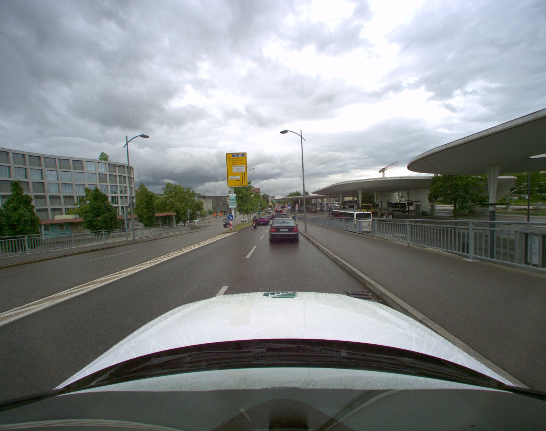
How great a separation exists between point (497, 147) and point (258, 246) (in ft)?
43.7

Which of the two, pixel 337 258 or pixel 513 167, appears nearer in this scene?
pixel 337 258

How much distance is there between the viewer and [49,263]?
8.81 m

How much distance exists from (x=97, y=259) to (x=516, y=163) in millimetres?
30126

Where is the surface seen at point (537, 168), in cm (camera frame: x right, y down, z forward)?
(2384, -420, 1796)

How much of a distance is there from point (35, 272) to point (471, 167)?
25285 mm

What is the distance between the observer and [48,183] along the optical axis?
5942 centimetres

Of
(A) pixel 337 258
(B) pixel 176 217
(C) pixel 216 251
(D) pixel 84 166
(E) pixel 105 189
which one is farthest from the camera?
(E) pixel 105 189

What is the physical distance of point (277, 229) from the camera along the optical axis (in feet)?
35.9

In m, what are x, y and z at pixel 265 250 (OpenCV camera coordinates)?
(-0.33, 1.50, 9.03)

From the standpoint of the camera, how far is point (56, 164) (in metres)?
61.1

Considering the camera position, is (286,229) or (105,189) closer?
(286,229)

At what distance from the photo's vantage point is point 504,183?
39970 millimetres

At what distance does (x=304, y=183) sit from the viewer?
17.4 metres

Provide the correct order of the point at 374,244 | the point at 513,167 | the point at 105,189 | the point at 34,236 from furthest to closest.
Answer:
the point at 105,189, the point at 513,167, the point at 34,236, the point at 374,244

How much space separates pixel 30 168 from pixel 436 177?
93691 millimetres

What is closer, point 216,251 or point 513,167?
point 216,251

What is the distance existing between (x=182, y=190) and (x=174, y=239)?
127 feet

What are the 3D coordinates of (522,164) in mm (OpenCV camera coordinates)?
(21499, -4306, 17182)

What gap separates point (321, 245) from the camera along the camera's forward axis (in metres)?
9.09

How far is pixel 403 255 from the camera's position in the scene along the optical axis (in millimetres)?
5969

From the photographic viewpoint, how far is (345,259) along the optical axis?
6077 mm

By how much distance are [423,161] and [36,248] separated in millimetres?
25364
